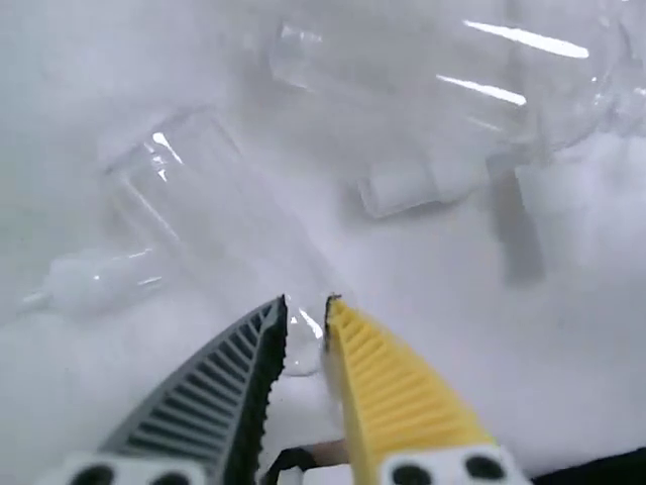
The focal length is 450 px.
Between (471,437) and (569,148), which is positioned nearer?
(471,437)

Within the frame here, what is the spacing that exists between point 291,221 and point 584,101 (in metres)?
0.114

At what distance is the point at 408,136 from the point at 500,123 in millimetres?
33

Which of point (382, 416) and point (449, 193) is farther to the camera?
point (449, 193)

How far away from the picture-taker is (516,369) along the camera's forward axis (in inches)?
7.54

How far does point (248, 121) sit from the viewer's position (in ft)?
0.543

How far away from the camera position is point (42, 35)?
16.0cm

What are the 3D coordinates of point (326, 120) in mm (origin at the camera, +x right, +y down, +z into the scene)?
(1, -46, 164)

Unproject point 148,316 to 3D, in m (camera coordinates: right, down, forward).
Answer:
(-0.073, 0.029, 0.190)

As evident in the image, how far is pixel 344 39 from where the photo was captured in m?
0.157

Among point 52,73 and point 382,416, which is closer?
point 382,416

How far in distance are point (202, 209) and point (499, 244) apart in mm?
115

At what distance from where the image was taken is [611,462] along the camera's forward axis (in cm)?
20.2

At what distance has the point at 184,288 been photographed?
0.186 metres

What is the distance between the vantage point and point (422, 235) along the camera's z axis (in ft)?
0.577

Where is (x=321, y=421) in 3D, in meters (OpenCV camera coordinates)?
(-0.001, 0.077, 0.203)

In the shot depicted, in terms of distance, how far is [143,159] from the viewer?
0.171 metres

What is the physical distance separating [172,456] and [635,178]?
178mm

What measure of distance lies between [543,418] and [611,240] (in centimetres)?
8.2

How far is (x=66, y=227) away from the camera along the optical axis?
7.09 inches

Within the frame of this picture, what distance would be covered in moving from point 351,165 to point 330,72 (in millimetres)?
33
